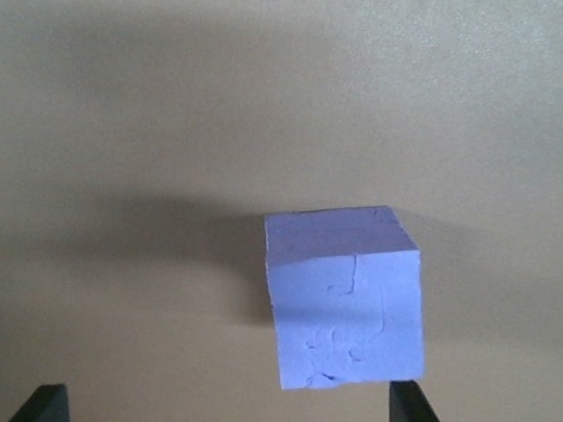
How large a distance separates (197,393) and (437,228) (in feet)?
0.52

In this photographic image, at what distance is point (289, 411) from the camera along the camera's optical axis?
1.008 ft

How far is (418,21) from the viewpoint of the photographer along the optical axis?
24.1cm

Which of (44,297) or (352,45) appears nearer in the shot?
(352,45)

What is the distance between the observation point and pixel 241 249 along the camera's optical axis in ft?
0.91

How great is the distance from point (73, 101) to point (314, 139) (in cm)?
11.6

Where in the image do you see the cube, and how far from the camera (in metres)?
[345,298], 0.223 metres

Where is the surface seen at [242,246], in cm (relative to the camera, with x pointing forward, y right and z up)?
(27.6, -2.0, -1.8)

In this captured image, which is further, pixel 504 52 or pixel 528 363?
pixel 528 363

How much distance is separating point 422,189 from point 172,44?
0.14 m

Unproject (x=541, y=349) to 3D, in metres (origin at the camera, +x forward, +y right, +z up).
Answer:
(0.292, 0.137, -0.073)

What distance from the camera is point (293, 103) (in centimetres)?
25.3

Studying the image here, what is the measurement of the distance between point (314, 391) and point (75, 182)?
169 millimetres

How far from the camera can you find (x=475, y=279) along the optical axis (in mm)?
280

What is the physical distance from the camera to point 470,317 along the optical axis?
0.29 meters

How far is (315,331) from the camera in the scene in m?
0.23

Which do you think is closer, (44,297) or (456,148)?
(456,148)

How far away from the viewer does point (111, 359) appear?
29.8 centimetres
